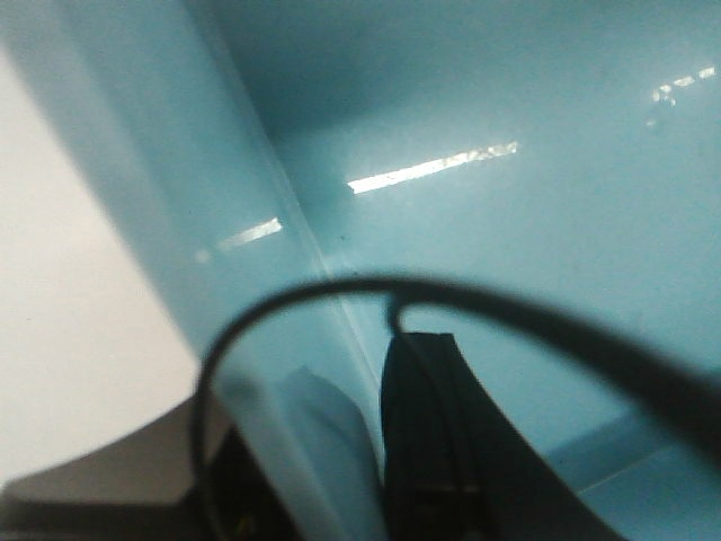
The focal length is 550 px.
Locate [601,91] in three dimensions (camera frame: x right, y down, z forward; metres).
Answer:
(0.081, -0.049, 0.180)

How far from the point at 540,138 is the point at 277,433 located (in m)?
0.143

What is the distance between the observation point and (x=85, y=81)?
0.156 m

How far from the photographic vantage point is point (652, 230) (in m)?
0.201

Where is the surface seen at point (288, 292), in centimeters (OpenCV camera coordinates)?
(-1.8, 1.4, 16.9)

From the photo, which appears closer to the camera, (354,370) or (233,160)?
(233,160)

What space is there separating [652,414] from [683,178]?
4.03 inches

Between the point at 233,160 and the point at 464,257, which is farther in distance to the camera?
the point at 464,257

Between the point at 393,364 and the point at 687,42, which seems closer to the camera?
the point at 393,364

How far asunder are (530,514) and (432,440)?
1.8 centimetres

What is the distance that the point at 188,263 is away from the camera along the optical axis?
17.8cm

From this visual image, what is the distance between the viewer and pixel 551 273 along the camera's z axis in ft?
0.653

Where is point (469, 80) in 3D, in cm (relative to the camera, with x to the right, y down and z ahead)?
(3.7, -5.0, 17.0)

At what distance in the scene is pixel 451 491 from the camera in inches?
2.77

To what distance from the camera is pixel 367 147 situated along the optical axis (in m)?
0.171

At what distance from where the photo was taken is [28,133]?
0.154 metres

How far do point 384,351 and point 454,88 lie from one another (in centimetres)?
9.1

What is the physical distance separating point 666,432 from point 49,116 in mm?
260

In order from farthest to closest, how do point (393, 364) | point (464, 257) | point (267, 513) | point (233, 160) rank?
point (464, 257) → point (233, 160) → point (393, 364) → point (267, 513)

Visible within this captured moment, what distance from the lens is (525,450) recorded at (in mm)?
77

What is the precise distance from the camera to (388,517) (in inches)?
2.93

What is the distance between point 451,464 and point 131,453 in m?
0.041

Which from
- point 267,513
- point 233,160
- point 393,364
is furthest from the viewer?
point 233,160
